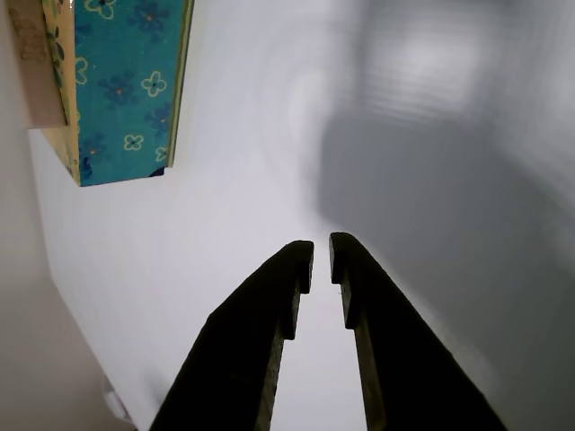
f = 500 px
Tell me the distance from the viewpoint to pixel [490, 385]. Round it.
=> 14 centimeters
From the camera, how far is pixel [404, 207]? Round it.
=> 15 centimeters
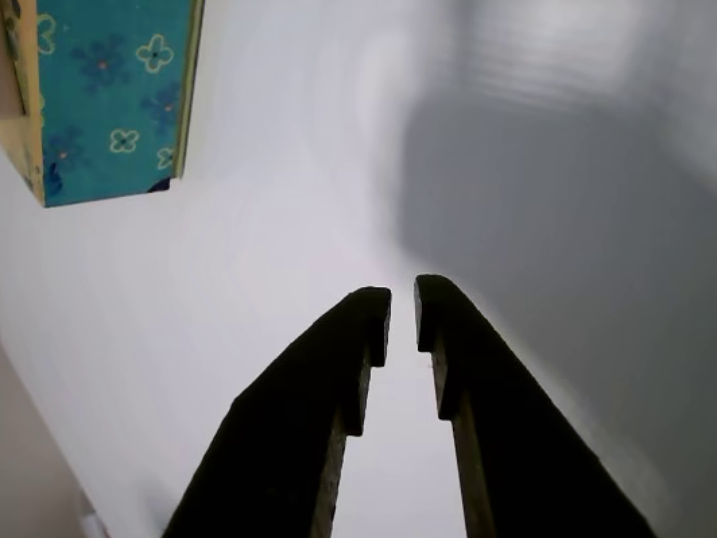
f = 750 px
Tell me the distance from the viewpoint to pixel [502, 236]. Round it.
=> 16 centimeters
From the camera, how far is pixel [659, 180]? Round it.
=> 13 centimeters
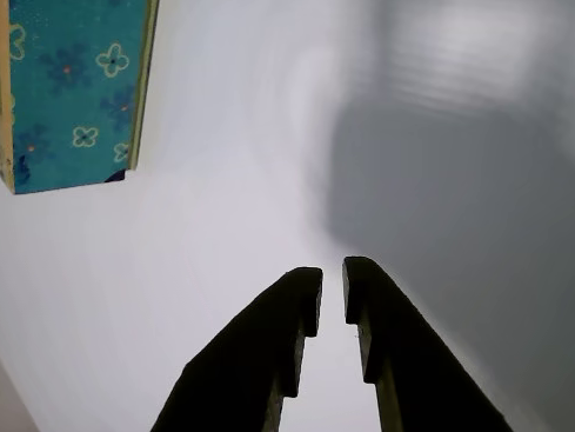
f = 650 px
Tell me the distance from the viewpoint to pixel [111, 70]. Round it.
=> 21 centimeters
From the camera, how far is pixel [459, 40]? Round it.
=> 13 centimeters
